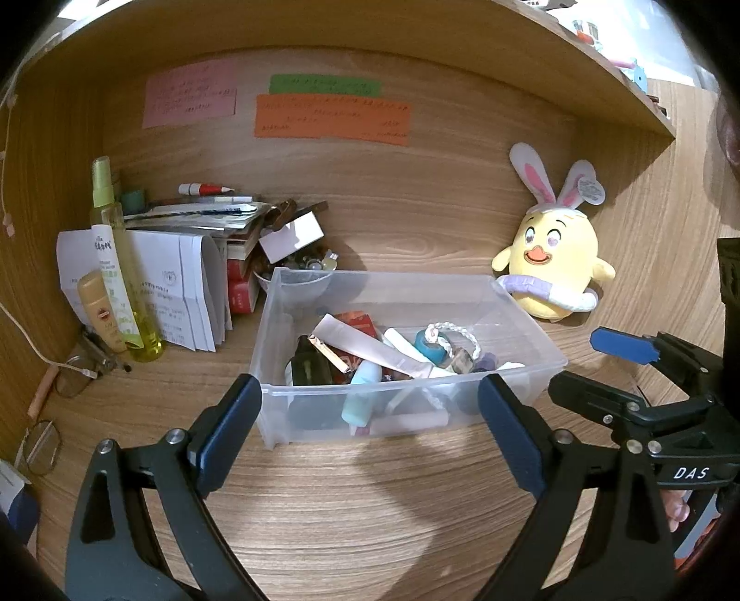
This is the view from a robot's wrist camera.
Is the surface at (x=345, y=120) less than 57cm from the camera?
yes
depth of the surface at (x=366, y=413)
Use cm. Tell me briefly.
Its depth is about 18.5cm.
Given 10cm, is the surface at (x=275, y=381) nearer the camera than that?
no
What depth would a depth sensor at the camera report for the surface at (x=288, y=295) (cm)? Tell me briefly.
Maybe 30.3cm.
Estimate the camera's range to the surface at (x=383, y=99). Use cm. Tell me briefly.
Looks like 31.1cm.
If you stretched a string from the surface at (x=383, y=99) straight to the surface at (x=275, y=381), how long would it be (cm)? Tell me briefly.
~35.7cm
